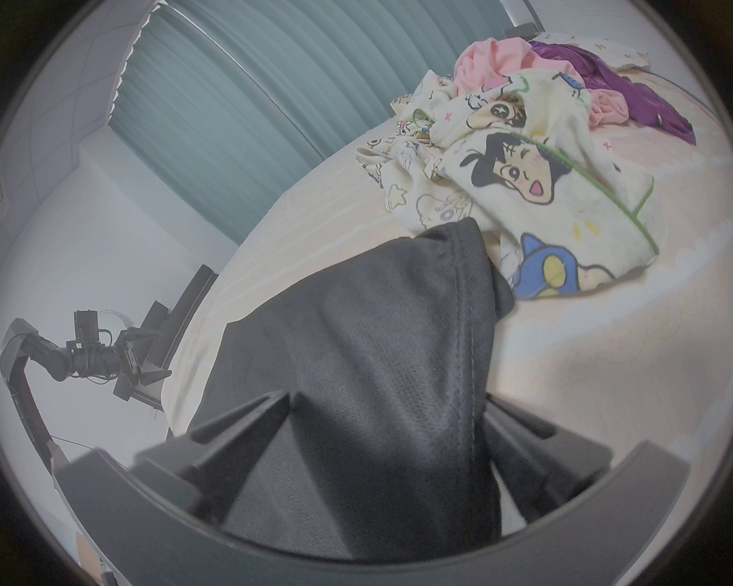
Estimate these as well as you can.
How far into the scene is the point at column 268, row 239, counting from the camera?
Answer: Maybe 51.8 centimetres.
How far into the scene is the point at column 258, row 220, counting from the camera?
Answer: Maybe 191.3 centimetres.
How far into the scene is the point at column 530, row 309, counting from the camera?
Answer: Maybe 7.9 centimetres.
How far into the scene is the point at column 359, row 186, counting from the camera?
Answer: Maybe 31.8 centimetres.
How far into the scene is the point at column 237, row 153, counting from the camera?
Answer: Maybe 132.2 centimetres.
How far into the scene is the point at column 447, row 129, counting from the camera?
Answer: Maybe 12.3 centimetres.
